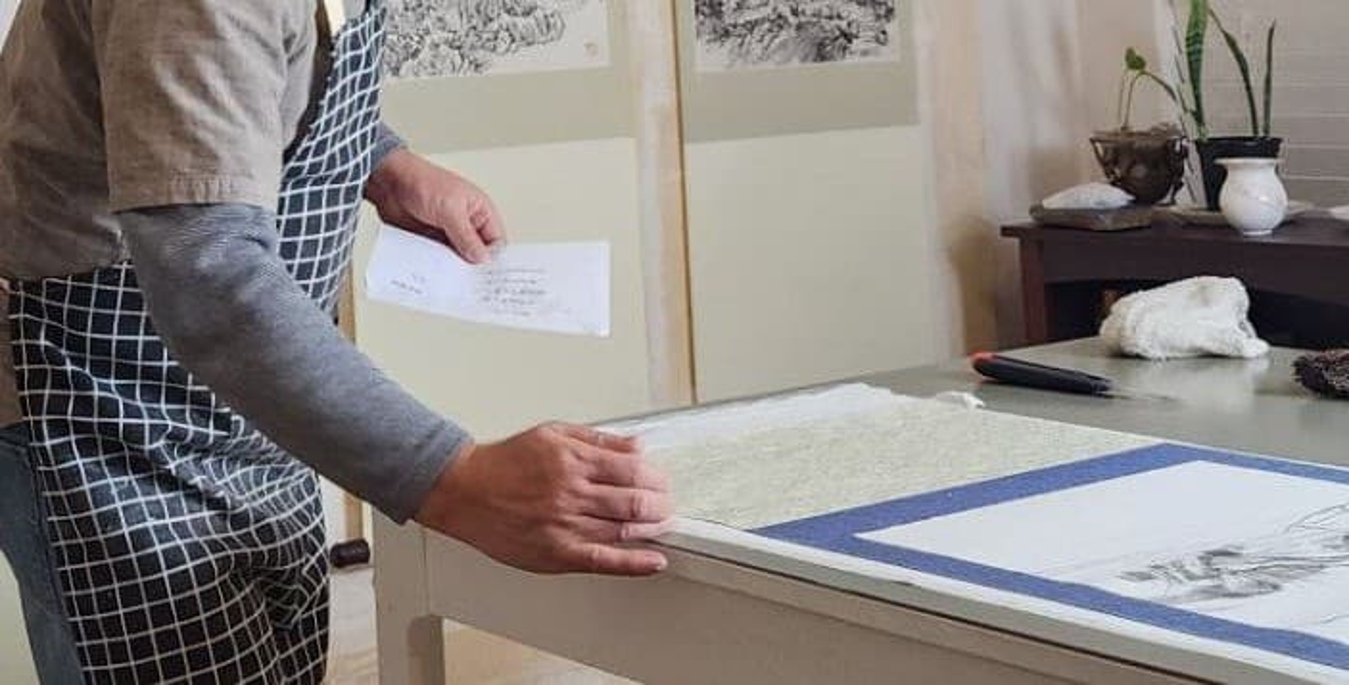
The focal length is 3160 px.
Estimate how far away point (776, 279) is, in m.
4.918
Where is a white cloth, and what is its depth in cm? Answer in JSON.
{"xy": [1184, 321], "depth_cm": 295.5}
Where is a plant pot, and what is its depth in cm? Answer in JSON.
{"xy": [1144, 162], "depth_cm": 496.2}
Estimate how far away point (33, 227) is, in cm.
245.1
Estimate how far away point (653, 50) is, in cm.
468.6
